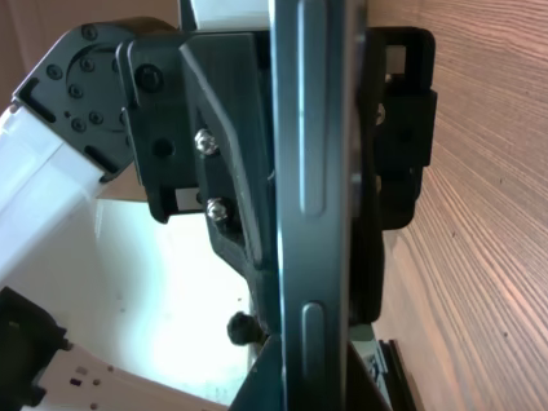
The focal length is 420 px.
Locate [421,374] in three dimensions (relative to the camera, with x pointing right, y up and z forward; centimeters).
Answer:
(15.1, -17.1, 41.3)

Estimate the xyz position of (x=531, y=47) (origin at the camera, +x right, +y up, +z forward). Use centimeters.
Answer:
(16.3, 10.0, 24.8)

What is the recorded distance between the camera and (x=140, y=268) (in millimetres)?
3494

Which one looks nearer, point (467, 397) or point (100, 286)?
point (467, 397)

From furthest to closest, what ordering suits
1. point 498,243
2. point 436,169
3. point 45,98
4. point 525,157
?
point 436,169 > point 498,243 > point 525,157 > point 45,98

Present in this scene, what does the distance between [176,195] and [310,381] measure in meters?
0.100

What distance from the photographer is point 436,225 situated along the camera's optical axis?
38.9cm

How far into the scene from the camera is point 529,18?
0.252 metres

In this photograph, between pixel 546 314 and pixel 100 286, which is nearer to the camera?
pixel 546 314

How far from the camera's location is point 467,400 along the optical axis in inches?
12.63

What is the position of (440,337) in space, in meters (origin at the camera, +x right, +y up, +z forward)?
(0.153, -0.122, 0.373)

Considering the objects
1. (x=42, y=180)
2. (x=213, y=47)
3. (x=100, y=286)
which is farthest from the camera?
(x=100, y=286)

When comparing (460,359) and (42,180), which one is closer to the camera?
(42,180)

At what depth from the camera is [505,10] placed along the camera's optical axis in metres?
0.277

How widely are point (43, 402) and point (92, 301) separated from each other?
3.591m

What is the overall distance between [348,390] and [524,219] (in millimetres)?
238

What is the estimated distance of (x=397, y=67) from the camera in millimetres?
139

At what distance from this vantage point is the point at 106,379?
337 millimetres

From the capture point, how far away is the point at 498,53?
0.941ft

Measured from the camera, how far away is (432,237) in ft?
1.309

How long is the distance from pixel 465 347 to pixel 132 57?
1.059 ft

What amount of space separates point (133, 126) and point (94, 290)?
377.3 cm

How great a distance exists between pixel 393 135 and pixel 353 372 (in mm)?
93
